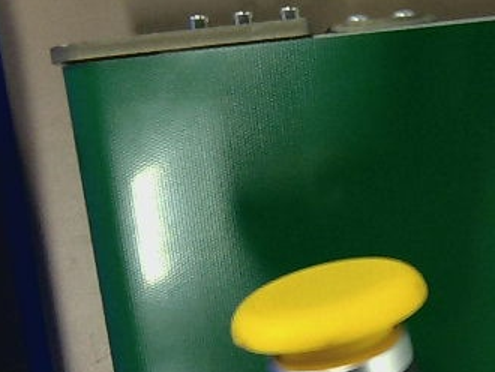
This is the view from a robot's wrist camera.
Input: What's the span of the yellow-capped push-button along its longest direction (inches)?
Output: I'd say 1.7 inches.
